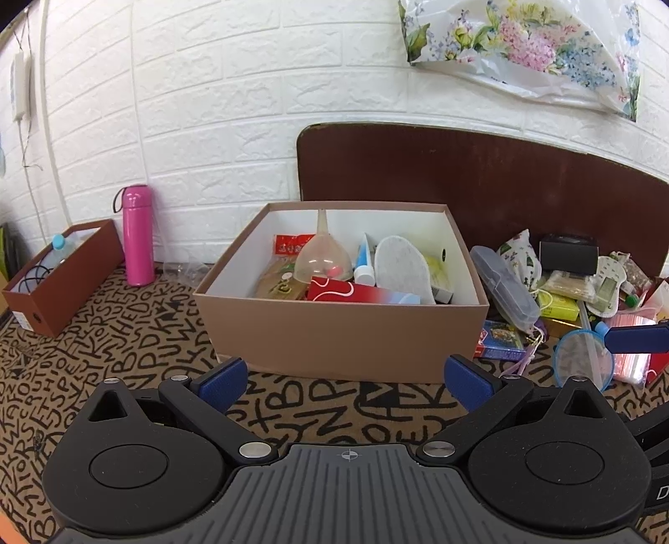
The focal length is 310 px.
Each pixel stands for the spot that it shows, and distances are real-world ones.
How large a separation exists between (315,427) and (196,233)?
1.506 feet

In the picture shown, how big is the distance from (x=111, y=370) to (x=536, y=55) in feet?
2.588

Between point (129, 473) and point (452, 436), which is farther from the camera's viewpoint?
point (452, 436)

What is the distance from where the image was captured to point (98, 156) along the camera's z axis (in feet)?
1.564

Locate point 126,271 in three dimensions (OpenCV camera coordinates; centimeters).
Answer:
(-49.5, -2.8, 57.5)

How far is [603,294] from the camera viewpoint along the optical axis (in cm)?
33.9

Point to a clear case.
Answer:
[506,288]

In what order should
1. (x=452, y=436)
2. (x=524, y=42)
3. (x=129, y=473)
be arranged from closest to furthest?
1. (x=129, y=473)
2. (x=452, y=436)
3. (x=524, y=42)

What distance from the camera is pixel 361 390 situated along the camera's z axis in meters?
0.346

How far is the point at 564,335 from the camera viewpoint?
345mm

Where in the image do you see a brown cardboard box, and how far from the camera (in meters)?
(334, 335), 0.310 meters

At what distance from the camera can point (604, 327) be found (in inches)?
13.12

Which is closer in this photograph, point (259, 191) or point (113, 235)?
point (259, 191)

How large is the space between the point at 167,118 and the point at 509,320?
0.649 m

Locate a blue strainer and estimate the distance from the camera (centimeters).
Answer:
(583, 362), 32.0 centimeters

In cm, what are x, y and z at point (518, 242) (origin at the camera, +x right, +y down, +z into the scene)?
(28.0, -6.8, 45.3)

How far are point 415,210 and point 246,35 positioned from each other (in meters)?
0.409

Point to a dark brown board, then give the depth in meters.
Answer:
(501, 176), 0.448 meters

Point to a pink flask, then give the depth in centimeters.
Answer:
[136, 236], 50.1 centimeters

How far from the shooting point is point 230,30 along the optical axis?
1.168 feet

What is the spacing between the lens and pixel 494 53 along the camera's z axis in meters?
0.336

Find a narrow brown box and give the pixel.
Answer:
(63, 280)

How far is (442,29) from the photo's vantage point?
0.298m
